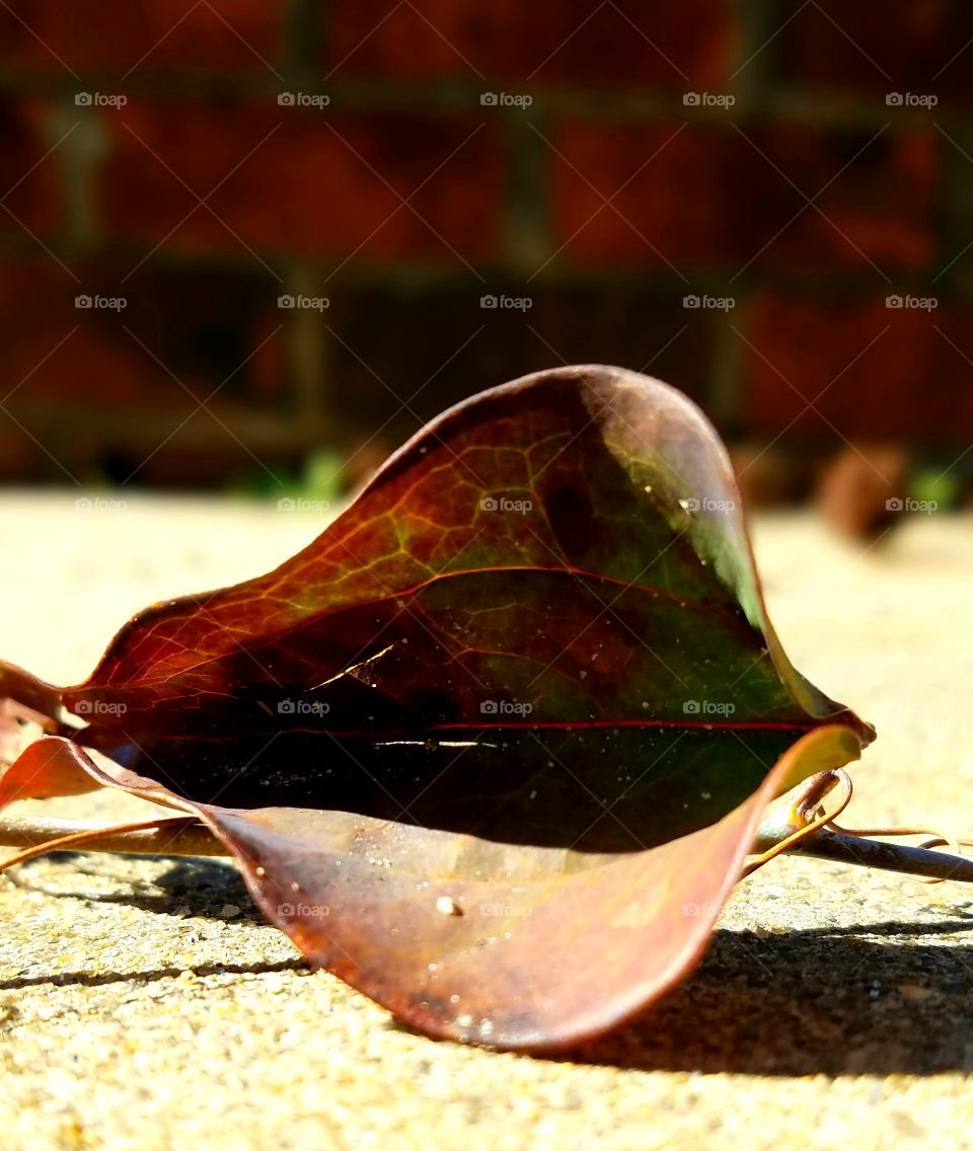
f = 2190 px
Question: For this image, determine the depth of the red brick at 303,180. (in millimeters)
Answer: 1101 millimeters

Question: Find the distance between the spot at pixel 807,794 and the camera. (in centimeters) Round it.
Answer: 49 centimeters

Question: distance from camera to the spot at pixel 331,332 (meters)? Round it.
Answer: 1.11 meters

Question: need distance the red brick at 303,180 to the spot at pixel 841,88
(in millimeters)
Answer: 276 millimeters

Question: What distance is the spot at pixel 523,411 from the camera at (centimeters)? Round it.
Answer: 48 centimeters

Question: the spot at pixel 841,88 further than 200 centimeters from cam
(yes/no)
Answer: no

